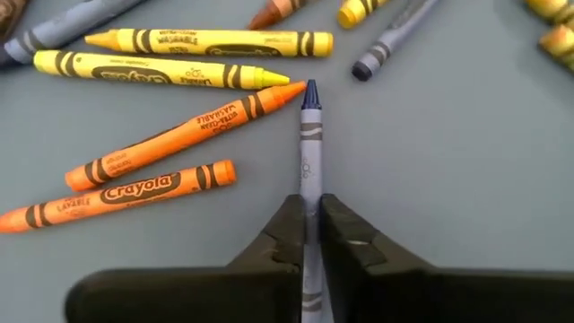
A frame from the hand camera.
What is the longest dimension of the yellow crayon seen at (x=234, y=43)? Report lengths in cm. No need to be exact. -> Approx. 9 cm.
